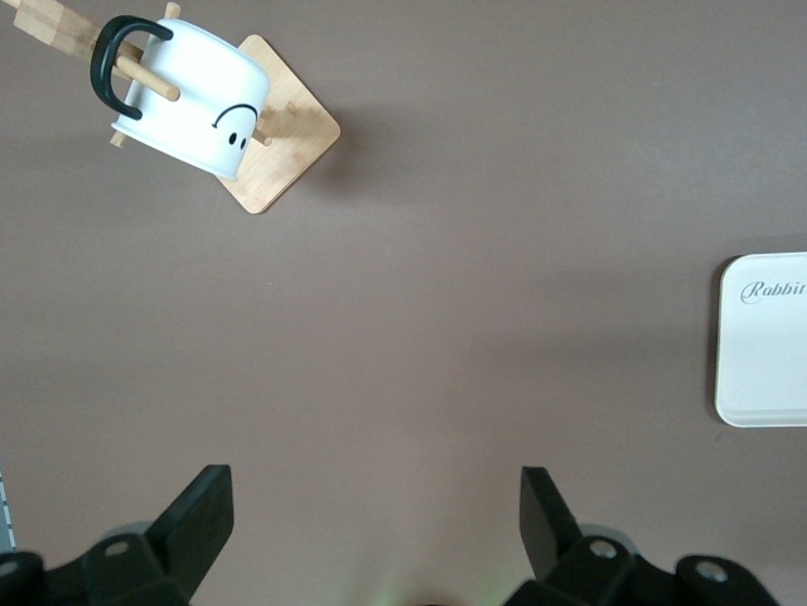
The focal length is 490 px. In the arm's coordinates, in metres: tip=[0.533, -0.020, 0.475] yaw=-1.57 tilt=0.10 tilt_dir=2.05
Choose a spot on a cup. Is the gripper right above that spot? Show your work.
Cup: pixel (191, 94)
Spot straight below the gripper: (432, 306)
Error right in the picture ~ -0.156 m
Error up in the picture ~ 0.189 m
Picture right, in the arm's axes = (cos(yaw), sin(yaw)) = (cos(-1.57), sin(-1.57)) = (0.001, -1.000)
Picture up, in the arm's axes = (-sin(yaw), cos(yaw)) = (1.000, 0.001)
Move = error right * picture right + error up * picture up = -0.156 * (0.001, -1.000) + 0.189 * (1.000, 0.001) = (0.189, 0.156) m
New position = tip + move = (0.533, -0.020) + (0.189, 0.156) = (0.722, 0.136) m
Length of the move = sqrt(0.189**2 + 0.156**2) = 0.245 m
Lined up (within 0.02 m)? 0.245 >= 0.02, so no
